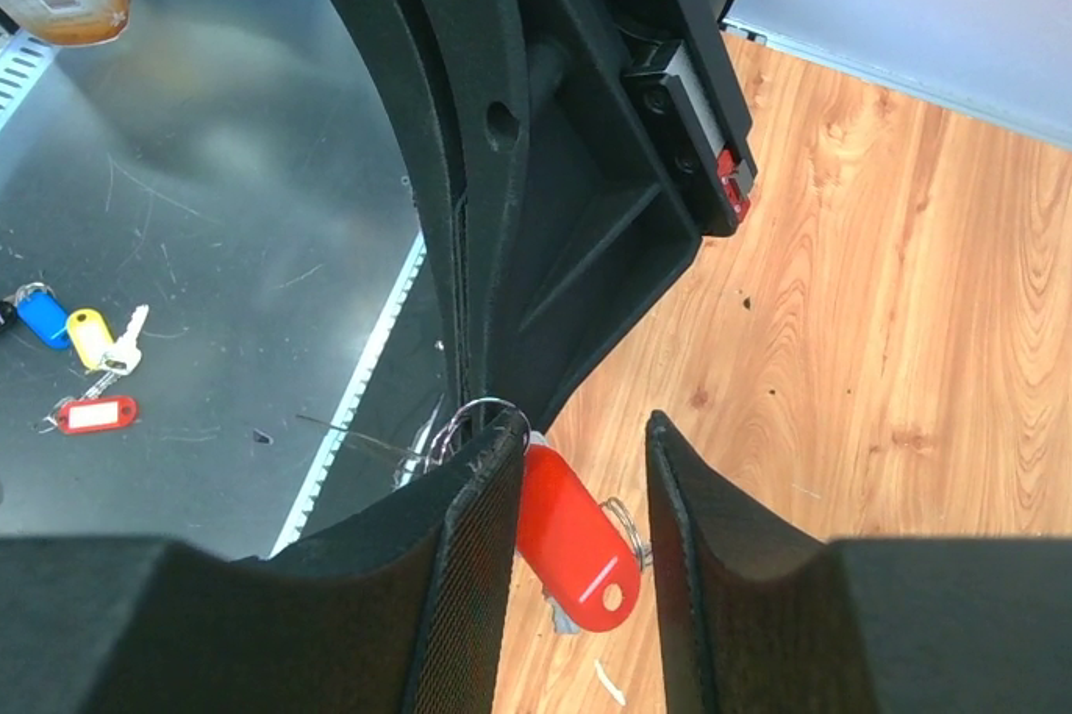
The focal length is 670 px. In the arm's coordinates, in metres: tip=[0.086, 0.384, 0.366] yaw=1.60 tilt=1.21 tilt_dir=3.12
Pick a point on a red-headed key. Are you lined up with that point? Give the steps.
Red-headed key: pixel (574, 549)
Spot straight below the gripper: (534, 523)
Gap right in the picture ~ -0.001 m
Gap up in the picture ~ -0.026 m
Picture right, in the arm's axes = (cos(yaw), sin(yaw)) = (cos(1.60), sin(1.60)) = (-0.029, 1.000)
Picture up, in the arm's axes = (-sin(yaw), cos(yaw)) = (-1.000, -0.029)
Move = gap right * picture right + gap up * picture up = -0.001 * (-0.029, 1.000) + (-0.026) * (-1.000, -0.029) = (0.026, 0.000) m
Target = tip + move = (0.086, 0.384) + (0.026, 0.000) = (0.112, 0.384) m
Length of the move = sqrt(0.026**2 + 0.000**2) = 0.026 m
Lined up (within 0.02 m)? 0.026 >= 0.02, so no
